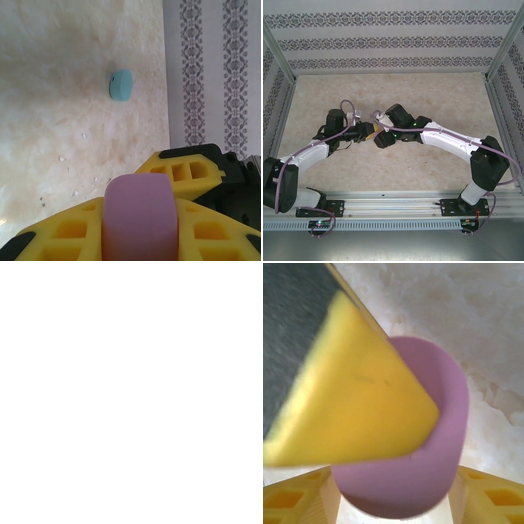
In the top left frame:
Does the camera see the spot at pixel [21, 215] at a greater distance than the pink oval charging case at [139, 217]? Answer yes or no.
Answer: Yes
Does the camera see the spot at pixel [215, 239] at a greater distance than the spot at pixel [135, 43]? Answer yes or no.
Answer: No
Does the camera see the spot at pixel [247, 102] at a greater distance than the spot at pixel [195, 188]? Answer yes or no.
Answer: Yes
